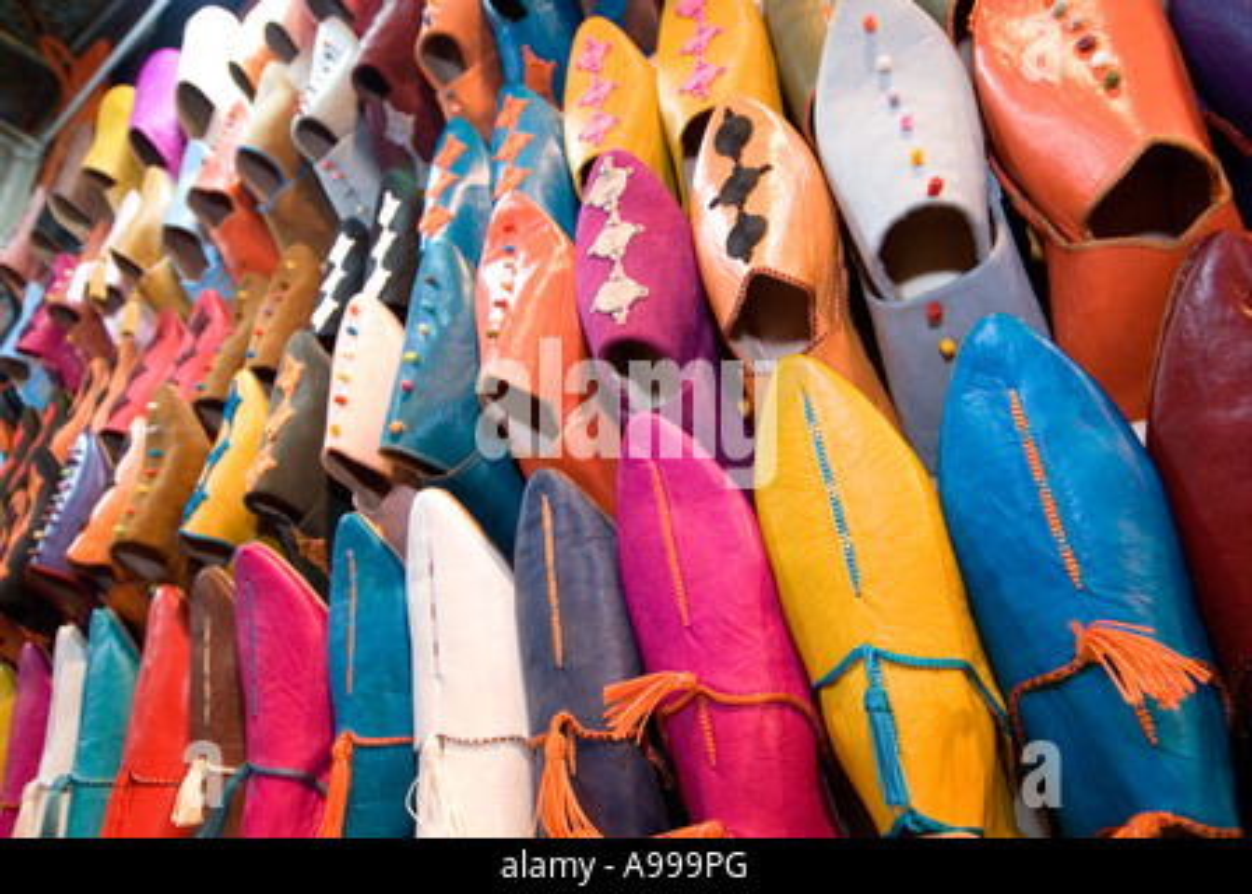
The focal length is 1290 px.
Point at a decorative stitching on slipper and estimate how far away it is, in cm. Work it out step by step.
Position in the image: (834, 495)
Edge pixels: (803, 392), (859, 593)
Apparent span = √((859 − 803)² + (593 − 392)²) = 209 px
Real span ≈ 8.0 cm
Distance = focal length × real span ÷ apparent span = 1290 × 8.0 ÷ 209 = 49.4 cm
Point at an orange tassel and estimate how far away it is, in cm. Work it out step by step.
Position in the image: (1141, 666)
Edge pixels: (1071, 624), (1186, 697)
Apparent span = √((1186 − 1071)² + (697 − 624)²) = 136 px
Real span ≈ 4.5 cm
Distance = focal length × real span ÷ apparent span = 1290 × 4.5 ÷ 136 = 42.7 cm
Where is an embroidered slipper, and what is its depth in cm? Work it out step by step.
Position in the image: (1080, 590)
Edge pixels: (985, 322), (1169, 831)
Apparent span = √((1169 − 985)² + (831 − 322)²) = 541 px
Real span ≈ 18.9 cm
Distance = focal length × real span ÷ apparent span = 1290 × 18.9 ÷ 541 = 45.1 cm
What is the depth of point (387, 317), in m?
0.74
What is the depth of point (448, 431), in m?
0.64
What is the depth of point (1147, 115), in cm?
50.4
